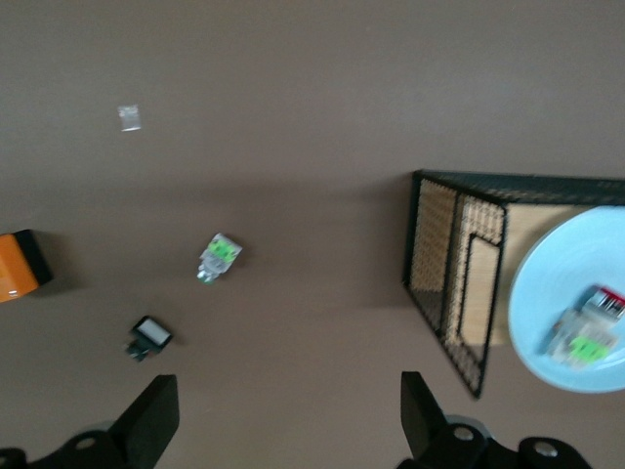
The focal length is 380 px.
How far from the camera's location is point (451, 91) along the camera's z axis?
468mm

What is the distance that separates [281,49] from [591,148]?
41.5cm

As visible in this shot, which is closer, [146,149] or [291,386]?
[146,149]

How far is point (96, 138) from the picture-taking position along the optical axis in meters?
0.481

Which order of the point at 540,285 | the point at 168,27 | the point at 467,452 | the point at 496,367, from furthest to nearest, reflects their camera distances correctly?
the point at 496,367
the point at 168,27
the point at 540,285
the point at 467,452

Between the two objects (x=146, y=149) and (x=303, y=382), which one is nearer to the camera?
(x=146, y=149)

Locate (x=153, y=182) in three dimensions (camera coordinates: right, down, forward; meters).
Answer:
(-0.213, -0.074, 0.496)

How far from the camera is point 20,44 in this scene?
1.488ft

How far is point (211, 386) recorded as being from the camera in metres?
0.576

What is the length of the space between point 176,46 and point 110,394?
0.511m

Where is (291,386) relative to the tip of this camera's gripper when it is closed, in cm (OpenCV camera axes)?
(-2.6, 16.3, 41.2)

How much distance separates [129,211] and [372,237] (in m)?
0.330

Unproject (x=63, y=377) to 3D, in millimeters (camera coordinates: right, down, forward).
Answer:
(-384, 212, 572)

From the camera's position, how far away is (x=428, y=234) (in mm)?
494

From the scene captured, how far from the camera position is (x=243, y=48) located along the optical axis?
17.92 inches

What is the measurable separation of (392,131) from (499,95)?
5.50 inches

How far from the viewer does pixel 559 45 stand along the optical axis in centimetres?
45.5

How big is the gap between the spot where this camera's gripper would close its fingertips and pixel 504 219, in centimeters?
19.4

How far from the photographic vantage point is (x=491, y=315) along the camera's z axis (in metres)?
0.288

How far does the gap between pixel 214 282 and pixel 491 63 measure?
459 mm

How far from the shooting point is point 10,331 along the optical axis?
55.2 cm

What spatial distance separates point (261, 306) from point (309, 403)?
177mm

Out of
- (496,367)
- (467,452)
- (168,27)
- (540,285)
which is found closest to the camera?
(467,452)

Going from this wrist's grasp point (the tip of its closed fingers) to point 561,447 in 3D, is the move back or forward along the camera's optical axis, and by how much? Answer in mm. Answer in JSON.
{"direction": "back", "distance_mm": 70}

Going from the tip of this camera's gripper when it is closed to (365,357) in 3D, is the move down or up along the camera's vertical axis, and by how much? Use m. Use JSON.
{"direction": "down", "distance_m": 0.114}

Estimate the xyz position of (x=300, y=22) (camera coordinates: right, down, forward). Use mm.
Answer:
(-18, -257, 448)

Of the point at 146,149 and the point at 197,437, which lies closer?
the point at 146,149
